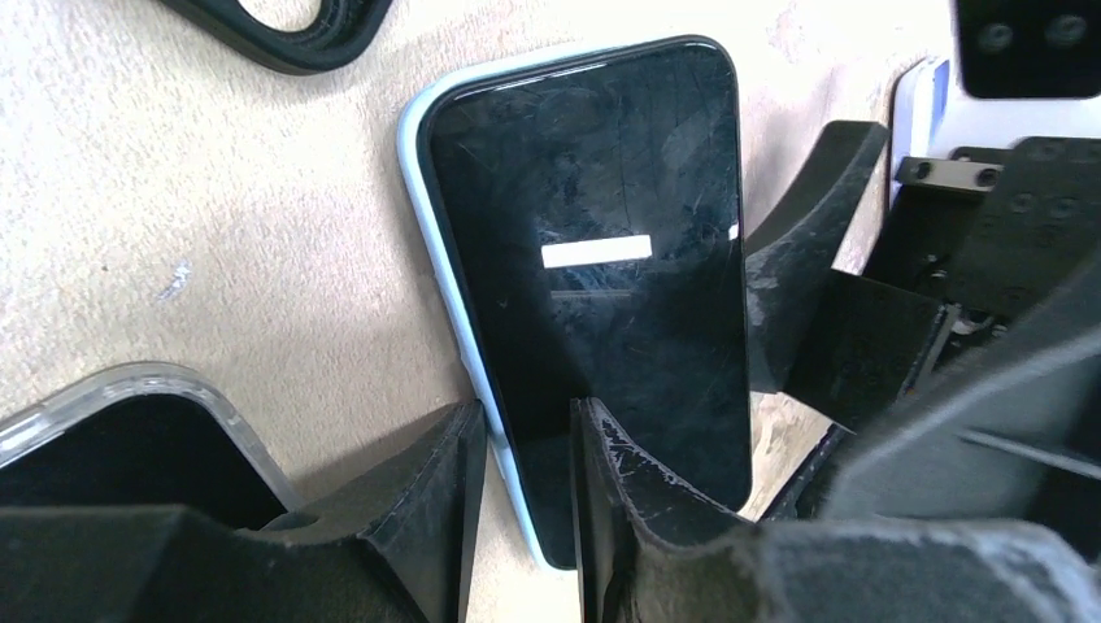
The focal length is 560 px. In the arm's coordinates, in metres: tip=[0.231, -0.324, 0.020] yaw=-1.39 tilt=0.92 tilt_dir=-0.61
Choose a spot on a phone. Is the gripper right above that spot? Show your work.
Phone: pixel (568, 146)
Spot straight below the gripper: (529, 411)
Offset right in the image ≈ 0.001 m
Offset up in the image ≈ 0.068 m
Image right, in the arm's axes = (cos(yaw), sin(yaw)) = (cos(-1.39), sin(-1.39)) = (0.180, -0.984)
Image up, in the arm's axes = (-sin(yaw), cos(yaw)) = (0.984, 0.180)
Move = offset right × image right + offset up × image up = 0.001 × (0.180, -0.984) + 0.068 × (0.984, 0.180) = (0.067, 0.011) m
New position = tip + move = (0.231, -0.324) + (0.067, 0.011) = (0.298, -0.313) m
Distance to move = √(0.067² + 0.011²) = 0.068 m
Lined up (within 0.02 m)? 0.068 ≥ 0.02, so no
